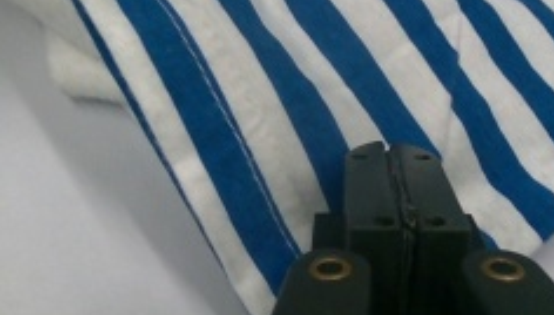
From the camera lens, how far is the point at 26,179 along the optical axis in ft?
0.379

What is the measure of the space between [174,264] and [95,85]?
4.4 centimetres

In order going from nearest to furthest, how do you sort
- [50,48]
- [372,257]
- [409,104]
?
[372,257]
[409,104]
[50,48]

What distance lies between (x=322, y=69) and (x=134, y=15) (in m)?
0.033

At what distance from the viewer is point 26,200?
113 millimetres

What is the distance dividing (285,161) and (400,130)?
23mm

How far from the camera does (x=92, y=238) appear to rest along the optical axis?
0.109 m

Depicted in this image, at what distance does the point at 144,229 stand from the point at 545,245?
8.9 centimetres

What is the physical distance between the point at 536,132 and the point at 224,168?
0.073m

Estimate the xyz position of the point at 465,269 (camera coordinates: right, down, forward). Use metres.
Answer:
(0.025, 0.015, 0.064)

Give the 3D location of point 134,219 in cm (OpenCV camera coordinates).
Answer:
(-2.9, 1.3, 11.2)

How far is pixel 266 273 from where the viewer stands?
0.273 feet

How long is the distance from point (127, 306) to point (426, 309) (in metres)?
0.059

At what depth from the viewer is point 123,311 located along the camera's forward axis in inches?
4.03

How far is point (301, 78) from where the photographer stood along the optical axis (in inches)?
3.58

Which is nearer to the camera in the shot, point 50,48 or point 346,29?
point 346,29

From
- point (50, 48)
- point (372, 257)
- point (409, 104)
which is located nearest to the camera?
point (372, 257)

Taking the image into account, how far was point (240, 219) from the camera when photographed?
0.085 metres

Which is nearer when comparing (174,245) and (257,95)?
(257,95)

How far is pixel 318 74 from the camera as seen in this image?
93mm

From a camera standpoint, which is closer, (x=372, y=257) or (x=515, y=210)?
(x=372, y=257)

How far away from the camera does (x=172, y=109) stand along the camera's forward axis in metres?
0.082

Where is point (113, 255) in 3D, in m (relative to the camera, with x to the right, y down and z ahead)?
(-0.032, 0.020, 0.108)
